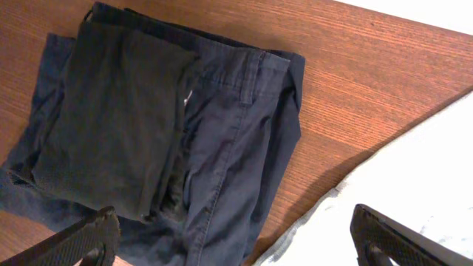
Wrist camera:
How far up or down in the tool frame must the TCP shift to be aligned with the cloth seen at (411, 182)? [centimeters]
7.6 cm down
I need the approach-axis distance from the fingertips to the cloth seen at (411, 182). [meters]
0.122 m
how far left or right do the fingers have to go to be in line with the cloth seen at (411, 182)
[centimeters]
17.4 cm right
